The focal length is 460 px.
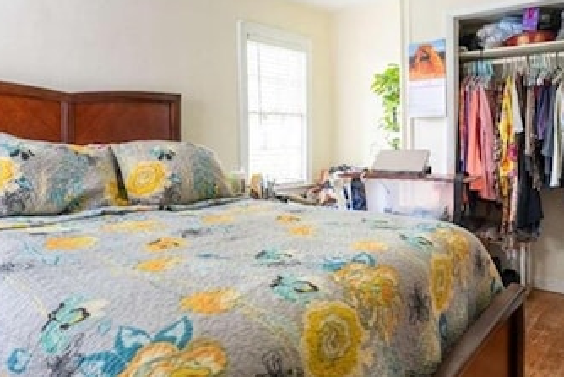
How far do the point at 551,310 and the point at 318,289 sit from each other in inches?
113

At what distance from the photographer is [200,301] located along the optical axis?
3.35 ft

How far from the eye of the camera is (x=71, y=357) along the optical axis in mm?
886

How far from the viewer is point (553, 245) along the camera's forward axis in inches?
146

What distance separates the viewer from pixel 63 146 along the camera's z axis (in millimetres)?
2191

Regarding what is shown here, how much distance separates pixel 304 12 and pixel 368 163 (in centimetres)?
161

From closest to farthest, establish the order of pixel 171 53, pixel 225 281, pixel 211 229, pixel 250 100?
pixel 225 281 < pixel 211 229 < pixel 171 53 < pixel 250 100

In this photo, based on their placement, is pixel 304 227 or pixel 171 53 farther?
pixel 171 53

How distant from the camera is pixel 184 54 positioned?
339cm

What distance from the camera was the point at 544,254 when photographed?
12.3 feet

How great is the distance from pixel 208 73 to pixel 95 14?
987mm

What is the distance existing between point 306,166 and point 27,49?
2.71 m

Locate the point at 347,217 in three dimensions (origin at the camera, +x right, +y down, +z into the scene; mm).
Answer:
(273, 113, 2065)

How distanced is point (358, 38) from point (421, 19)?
1095mm

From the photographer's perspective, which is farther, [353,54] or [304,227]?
[353,54]

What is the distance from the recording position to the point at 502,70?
354 centimetres

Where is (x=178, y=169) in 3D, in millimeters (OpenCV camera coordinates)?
(-546, -104, 2373)

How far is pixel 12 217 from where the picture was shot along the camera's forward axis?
185cm

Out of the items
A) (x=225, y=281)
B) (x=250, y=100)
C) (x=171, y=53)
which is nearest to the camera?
(x=225, y=281)

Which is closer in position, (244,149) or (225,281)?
(225,281)

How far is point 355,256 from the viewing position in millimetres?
1392

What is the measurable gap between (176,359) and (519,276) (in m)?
3.41

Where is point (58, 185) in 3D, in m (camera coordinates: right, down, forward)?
(-1.00, -0.02, 2.01)
